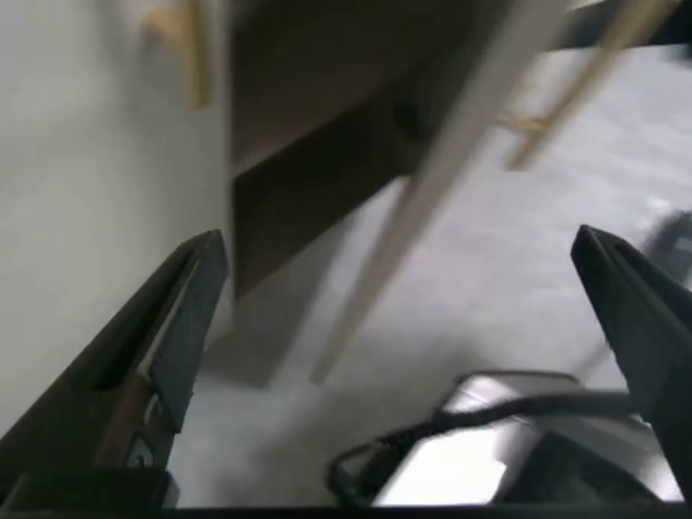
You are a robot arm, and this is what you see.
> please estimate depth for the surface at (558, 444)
53.5 cm
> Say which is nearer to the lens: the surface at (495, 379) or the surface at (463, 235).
the surface at (495, 379)
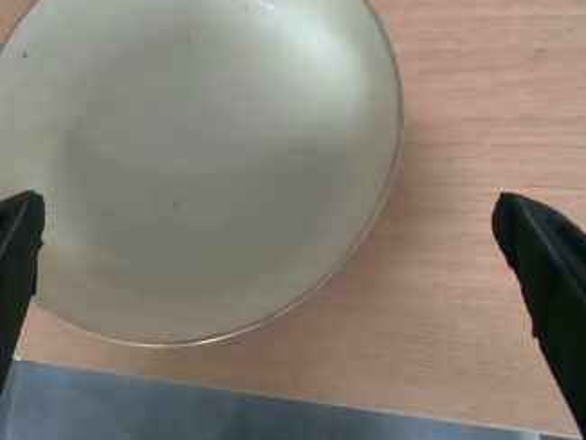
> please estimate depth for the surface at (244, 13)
22.5 cm
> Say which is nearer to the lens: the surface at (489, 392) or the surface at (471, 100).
the surface at (489, 392)
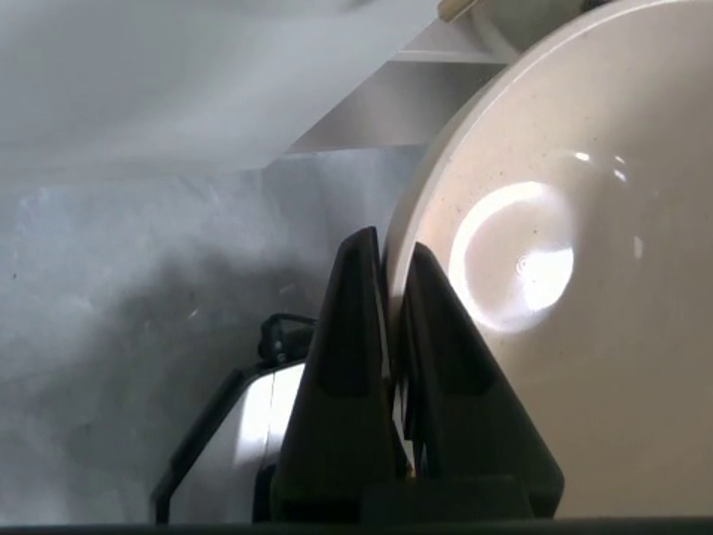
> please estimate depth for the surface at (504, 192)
15.8 cm
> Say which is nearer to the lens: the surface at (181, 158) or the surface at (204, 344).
the surface at (181, 158)
